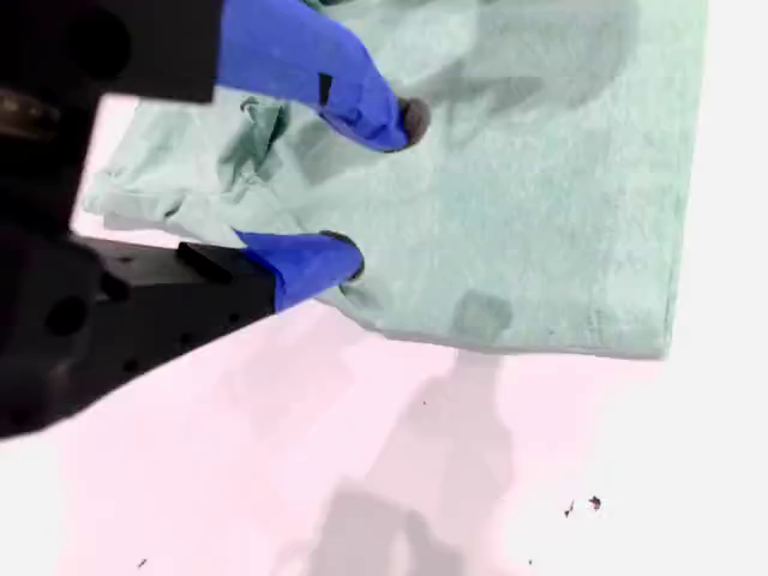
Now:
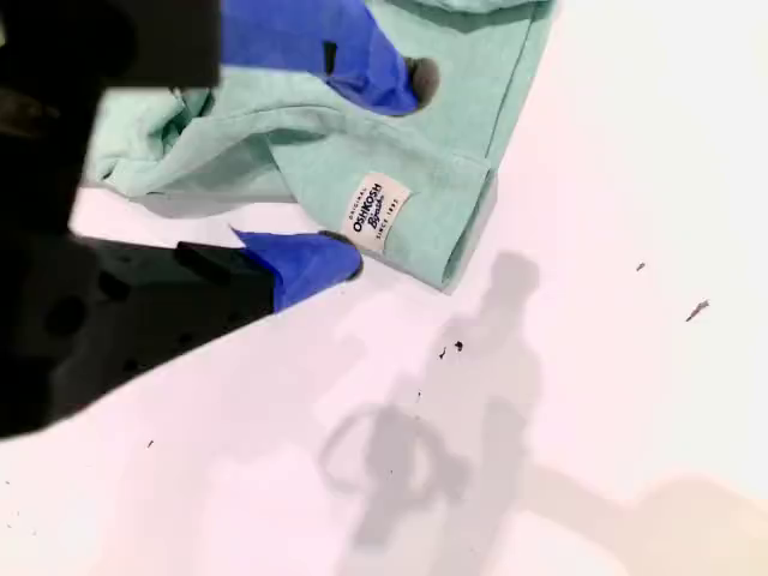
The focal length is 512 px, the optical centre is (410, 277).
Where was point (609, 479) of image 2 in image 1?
out of view
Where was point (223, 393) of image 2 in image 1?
[256, 500]
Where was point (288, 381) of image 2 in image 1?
[348, 495]
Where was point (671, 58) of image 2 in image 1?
out of view
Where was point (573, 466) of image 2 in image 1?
out of view
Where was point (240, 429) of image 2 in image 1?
[269, 554]
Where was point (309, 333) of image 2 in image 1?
[386, 433]
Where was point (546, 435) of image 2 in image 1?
out of view
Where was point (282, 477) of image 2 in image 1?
out of view
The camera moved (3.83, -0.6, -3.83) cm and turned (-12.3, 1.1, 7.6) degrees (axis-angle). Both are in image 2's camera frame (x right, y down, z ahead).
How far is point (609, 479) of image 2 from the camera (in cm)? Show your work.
Same point in image 1: out of view, so can't triangulate
Estimated depth: about 15.9 cm
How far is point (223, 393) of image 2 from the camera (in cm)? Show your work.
Same point in image 1: (256, 500)
Lens distortion: too large to triangulate
Estimated depth: about 25.5 cm
